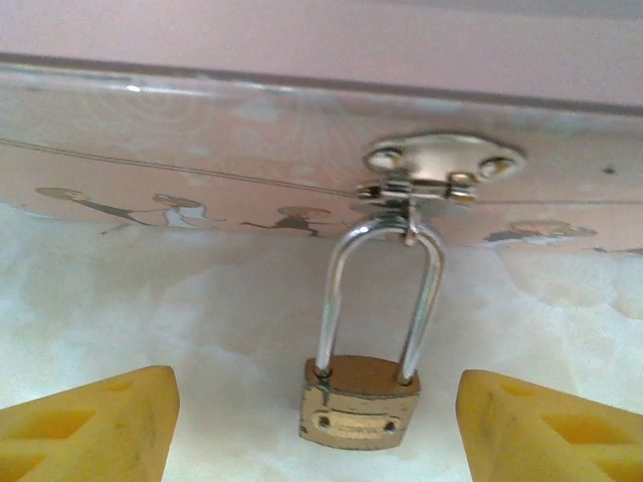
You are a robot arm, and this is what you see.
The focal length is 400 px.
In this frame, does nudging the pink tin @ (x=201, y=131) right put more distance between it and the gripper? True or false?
False
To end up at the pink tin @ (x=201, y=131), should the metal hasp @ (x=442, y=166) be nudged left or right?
left
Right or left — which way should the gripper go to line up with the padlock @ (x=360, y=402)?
right
